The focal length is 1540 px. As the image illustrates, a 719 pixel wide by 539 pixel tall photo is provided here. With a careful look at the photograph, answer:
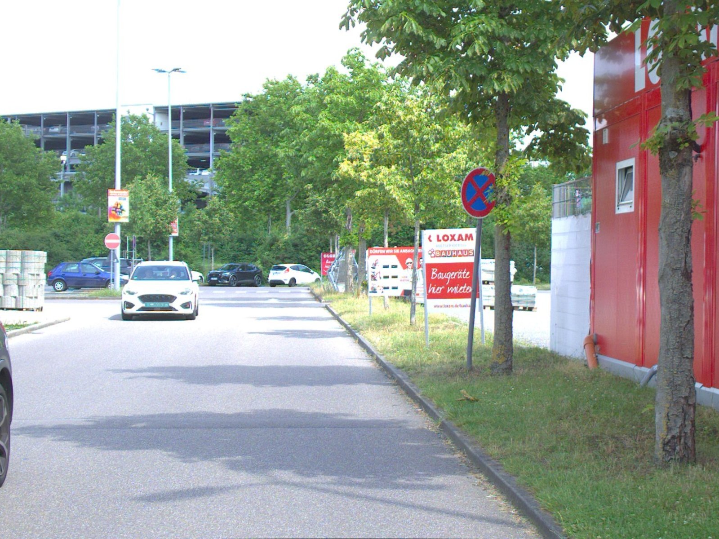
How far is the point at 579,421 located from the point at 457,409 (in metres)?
2.03

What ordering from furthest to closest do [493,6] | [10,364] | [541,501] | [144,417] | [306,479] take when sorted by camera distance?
[493,6], [144,417], [306,479], [10,364], [541,501]

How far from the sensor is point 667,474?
31.7ft

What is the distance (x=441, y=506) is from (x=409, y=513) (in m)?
0.30

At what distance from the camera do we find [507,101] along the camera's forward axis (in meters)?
18.3

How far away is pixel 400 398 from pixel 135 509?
7568 millimetres

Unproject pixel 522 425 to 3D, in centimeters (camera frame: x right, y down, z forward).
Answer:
(134, 127, 1261)

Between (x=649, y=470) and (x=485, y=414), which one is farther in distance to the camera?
(x=485, y=414)

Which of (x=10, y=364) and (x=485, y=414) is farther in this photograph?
(x=485, y=414)

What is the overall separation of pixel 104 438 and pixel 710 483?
19.4 ft

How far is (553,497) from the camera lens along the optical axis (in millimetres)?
9219

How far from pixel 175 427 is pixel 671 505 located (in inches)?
253

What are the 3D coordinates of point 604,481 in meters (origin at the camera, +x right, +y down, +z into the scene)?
(1.53, 1.31, 9.63)

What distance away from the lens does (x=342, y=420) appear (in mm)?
14537

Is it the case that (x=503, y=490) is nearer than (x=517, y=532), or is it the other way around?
(x=517, y=532)

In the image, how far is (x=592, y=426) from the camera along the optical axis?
39.6 ft

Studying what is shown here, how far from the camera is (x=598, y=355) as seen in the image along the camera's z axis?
56.5 ft

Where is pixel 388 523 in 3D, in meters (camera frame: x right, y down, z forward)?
(0.17, 1.47, 8.96)

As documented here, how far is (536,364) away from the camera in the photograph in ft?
60.6

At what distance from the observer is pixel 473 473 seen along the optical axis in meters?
11.0

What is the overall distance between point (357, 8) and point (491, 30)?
1596 millimetres

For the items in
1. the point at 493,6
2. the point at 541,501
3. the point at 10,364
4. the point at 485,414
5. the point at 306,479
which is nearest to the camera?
the point at 541,501

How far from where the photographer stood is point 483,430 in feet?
41.5
